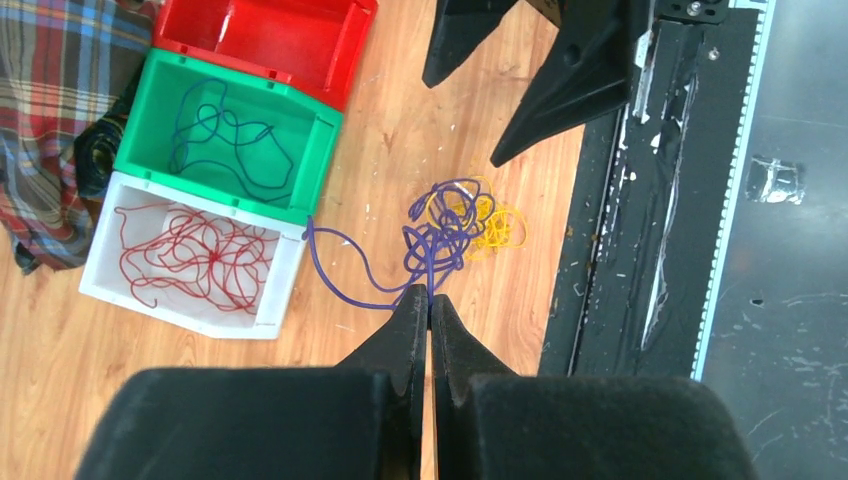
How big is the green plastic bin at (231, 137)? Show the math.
True size ≈ 18.5 cm
Opposite edges: (133, 107), (328, 167)
Size in the image = √((328 - 133)² + (167 - 107)²) = 204 px
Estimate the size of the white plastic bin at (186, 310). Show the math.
True size ≈ 18.6 cm
Opposite edges: (95, 233), (290, 291)
Size in the image = √((290 - 95)² + (291 - 233)²) = 203 px
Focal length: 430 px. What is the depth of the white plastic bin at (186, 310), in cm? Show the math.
Depth = focal length · true size / size in the image = 430 · 18.6 / 203 = 39.4 cm
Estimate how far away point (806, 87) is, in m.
0.44
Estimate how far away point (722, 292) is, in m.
0.45
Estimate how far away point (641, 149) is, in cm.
45.4
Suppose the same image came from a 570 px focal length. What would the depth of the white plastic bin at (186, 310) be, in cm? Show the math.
Depth = focal length · true size / size in the image = 570 · 18.6 / 203 = 52.2 cm
